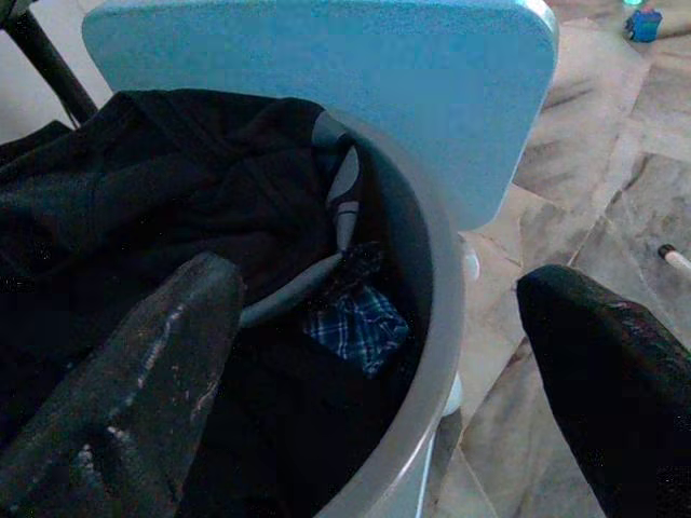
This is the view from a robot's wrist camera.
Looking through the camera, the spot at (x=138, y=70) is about 37.1 cm away.
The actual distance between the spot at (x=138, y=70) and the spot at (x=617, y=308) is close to 40.8 cm.
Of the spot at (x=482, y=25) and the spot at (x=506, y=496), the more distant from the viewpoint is the spot at (x=506, y=496).
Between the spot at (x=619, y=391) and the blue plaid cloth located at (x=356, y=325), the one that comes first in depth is the spot at (x=619, y=391).
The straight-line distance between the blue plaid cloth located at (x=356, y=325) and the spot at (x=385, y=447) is 11.5 cm.
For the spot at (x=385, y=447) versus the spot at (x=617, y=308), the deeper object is the spot at (x=385, y=447).
